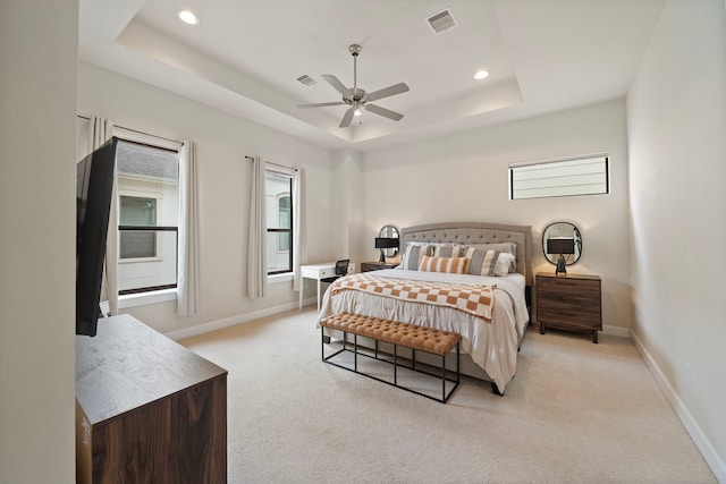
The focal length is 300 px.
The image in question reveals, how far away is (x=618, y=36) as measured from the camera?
2.54m

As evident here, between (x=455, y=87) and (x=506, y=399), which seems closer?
(x=506, y=399)

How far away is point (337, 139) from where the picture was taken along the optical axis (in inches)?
201

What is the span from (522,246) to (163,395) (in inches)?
168

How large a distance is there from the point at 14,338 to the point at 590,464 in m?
2.44

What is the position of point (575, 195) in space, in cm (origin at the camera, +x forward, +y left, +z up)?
(395, -281, 61)

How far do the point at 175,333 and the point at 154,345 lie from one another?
246 centimetres

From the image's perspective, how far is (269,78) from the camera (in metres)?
3.66

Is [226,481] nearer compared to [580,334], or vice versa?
[226,481]

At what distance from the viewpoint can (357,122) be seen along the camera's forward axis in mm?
5094

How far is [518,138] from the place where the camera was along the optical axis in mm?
4320

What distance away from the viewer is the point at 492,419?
2037mm

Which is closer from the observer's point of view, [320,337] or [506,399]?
[506,399]

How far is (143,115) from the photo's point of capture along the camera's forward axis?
3256 millimetres

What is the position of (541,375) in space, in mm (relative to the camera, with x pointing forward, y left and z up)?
(2666, -1593, -1193)

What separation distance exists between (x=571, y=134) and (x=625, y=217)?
1.25m

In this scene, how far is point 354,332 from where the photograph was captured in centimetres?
267

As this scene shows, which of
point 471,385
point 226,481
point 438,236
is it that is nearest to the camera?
point 226,481

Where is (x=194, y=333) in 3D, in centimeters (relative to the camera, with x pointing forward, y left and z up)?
(370, 209, -114)

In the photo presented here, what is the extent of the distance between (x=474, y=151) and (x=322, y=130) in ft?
7.86

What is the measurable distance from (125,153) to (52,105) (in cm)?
330

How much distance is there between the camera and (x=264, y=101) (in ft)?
12.4

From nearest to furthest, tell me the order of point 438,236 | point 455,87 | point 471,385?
point 471,385 < point 455,87 < point 438,236
